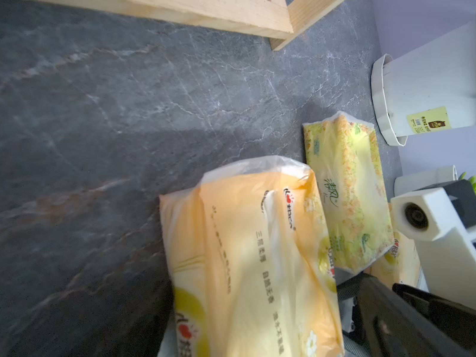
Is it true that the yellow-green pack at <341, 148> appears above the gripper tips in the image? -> Yes.
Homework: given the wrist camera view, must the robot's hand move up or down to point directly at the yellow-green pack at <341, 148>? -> Up.
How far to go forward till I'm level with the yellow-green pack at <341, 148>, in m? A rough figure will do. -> 0.10m.
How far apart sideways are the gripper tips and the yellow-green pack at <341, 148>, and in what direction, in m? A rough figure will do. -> Right: 0.07m.
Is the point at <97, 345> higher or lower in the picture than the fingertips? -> Lower.
